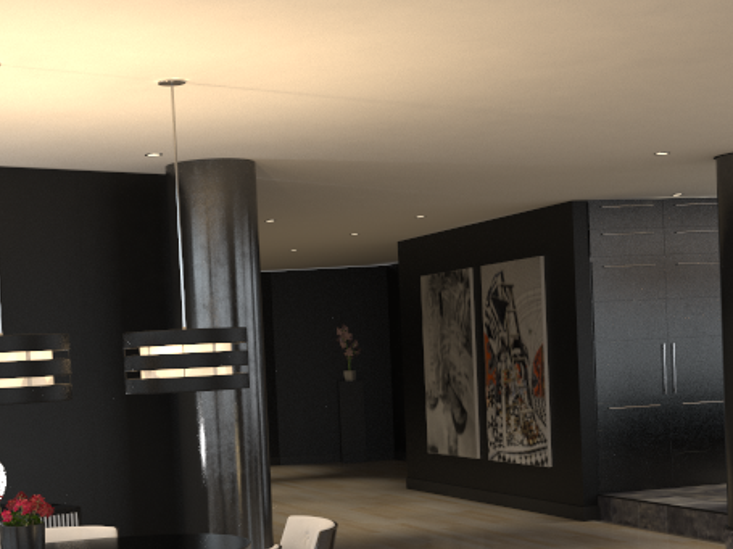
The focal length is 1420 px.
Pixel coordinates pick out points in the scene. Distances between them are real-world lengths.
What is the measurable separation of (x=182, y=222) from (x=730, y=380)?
3.92m

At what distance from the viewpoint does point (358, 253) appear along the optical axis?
17529mm

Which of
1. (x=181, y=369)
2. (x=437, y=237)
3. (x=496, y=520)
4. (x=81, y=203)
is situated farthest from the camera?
(x=437, y=237)

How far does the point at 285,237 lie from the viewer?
14.5m

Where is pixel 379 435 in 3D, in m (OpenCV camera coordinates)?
(0.18, 2.27, 20.06)

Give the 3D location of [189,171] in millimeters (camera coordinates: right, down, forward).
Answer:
(-1057, -613, 8522)

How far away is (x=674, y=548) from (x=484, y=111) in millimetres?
4466

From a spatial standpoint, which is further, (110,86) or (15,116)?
(15,116)

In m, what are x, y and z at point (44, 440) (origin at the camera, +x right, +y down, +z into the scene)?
(-1.91, 0.98, 8.27)

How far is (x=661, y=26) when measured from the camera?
5.77 m

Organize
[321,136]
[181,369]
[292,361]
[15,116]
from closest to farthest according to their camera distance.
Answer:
[181,369]
[15,116]
[321,136]
[292,361]

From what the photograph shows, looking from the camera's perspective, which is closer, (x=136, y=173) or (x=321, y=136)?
(x=321, y=136)

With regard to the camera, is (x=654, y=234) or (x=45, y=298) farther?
(x=654, y=234)

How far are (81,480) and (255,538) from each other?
1.11 metres

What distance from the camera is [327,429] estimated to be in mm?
20000

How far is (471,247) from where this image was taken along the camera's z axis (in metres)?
14.2

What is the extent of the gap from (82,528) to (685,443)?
7509 mm

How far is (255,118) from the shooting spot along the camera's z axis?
7.21m

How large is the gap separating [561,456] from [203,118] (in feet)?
21.5

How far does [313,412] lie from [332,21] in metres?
15.0

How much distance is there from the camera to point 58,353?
839 centimetres

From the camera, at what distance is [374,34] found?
217 inches

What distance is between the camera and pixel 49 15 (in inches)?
190
